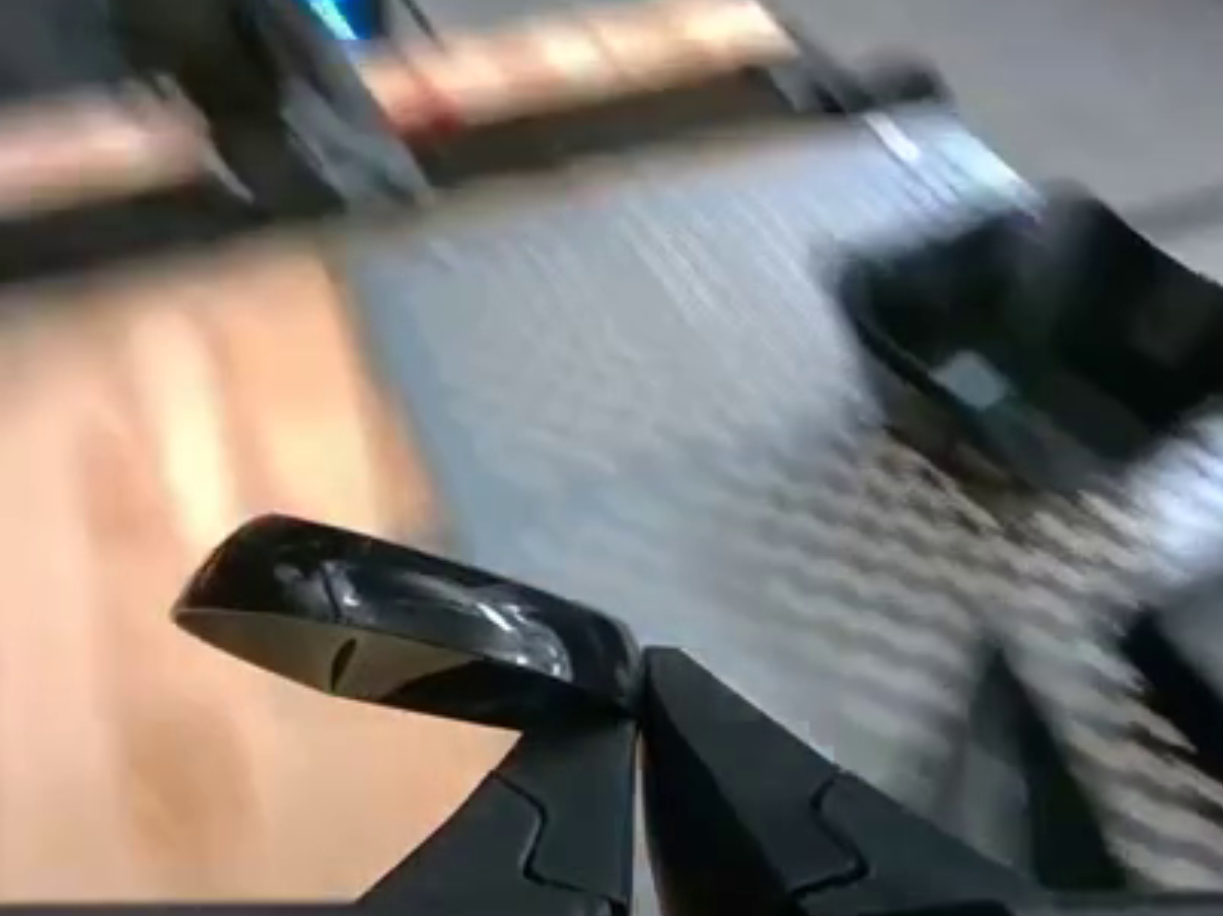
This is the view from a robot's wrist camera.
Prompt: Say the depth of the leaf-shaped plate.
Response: 95 millimeters

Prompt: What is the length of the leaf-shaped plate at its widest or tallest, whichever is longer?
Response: 45 millimeters

